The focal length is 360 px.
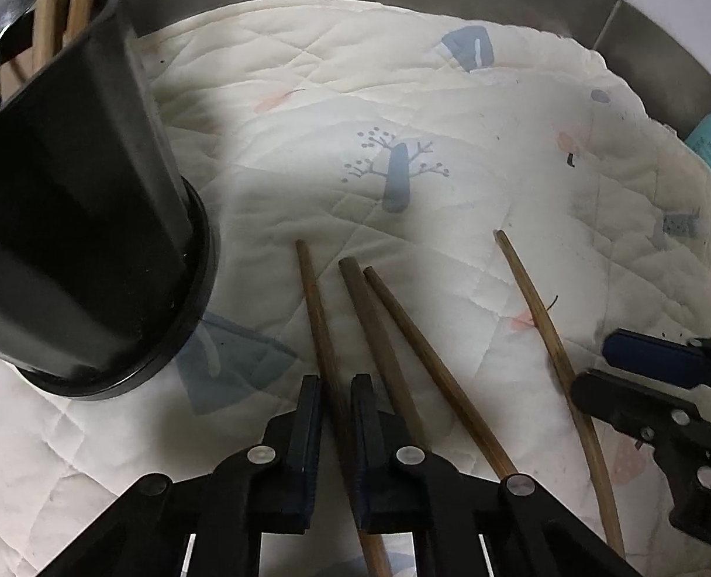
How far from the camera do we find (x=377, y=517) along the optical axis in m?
0.067

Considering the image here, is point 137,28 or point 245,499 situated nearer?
point 245,499

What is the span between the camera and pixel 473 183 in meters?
0.179

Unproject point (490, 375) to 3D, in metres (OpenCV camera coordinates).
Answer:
(0.056, 0.035, 0.137)

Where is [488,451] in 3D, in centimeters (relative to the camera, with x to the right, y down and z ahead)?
(5.2, 6.3, 12.2)

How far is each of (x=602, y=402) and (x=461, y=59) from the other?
0.233 meters

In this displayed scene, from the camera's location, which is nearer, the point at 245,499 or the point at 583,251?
the point at 245,499

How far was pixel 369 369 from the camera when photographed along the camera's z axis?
13.3cm

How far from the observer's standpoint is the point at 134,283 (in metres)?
0.092

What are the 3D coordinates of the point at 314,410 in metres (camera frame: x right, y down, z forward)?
(-0.012, 0.036, 0.102)

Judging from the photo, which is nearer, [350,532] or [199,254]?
[350,532]

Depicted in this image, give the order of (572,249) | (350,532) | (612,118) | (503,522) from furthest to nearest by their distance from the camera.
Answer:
(612,118)
(572,249)
(350,532)
(503,522)

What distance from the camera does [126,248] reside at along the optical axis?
0.082 m

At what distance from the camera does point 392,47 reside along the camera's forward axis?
0.195m

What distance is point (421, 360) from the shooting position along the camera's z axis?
136 mm

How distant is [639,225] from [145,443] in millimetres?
306

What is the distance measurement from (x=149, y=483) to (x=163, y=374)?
0.211ft

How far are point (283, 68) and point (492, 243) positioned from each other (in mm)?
158

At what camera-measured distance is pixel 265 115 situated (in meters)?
0.183

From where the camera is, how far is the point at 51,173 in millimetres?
47

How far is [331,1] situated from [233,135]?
11.2 cm

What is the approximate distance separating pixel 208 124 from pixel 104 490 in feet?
0.621

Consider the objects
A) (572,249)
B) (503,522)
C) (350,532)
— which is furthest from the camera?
(572,249)
